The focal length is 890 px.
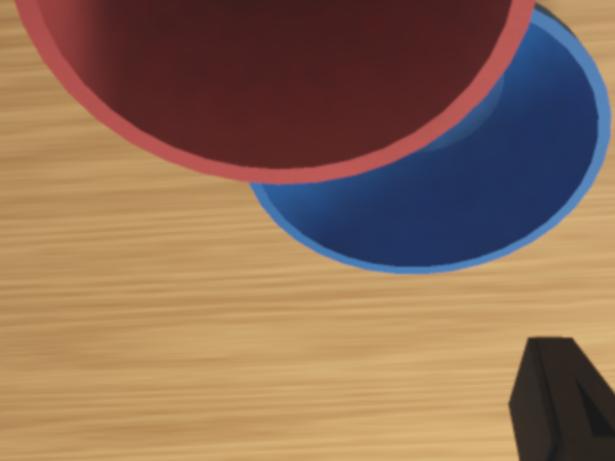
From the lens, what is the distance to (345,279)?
12.06 inches

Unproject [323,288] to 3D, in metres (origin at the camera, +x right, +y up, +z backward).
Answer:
(0.006, -0.020, -0.310)

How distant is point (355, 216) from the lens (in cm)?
25.9

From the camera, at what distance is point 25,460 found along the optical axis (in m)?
0.392

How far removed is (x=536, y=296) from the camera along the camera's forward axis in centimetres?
31.1

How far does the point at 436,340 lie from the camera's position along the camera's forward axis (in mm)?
329

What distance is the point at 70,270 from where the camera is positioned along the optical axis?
0.306 meters

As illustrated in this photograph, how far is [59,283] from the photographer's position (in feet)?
1.019

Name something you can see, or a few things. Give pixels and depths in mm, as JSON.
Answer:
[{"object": "bowl", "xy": [468, 171], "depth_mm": 259}]

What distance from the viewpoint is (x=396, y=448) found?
379 millimetres
